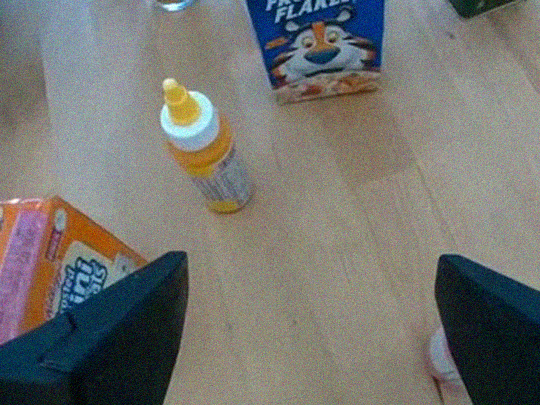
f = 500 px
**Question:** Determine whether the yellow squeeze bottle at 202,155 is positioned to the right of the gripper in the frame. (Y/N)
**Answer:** N

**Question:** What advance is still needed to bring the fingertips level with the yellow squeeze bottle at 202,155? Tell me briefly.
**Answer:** Approximately 14.7 centimeters.

